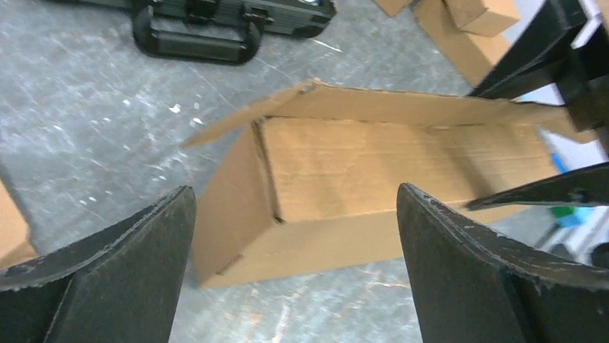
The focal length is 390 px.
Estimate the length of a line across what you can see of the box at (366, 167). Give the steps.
Real size ≈ 27.6 cm
Endpoints: (203, 193), (541, 141)
Size in the image = √((541 − 203)² + (193 − 141)²) = 342 px
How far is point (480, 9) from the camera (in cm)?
57.7
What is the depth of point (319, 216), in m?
0.203
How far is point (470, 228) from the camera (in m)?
0.101
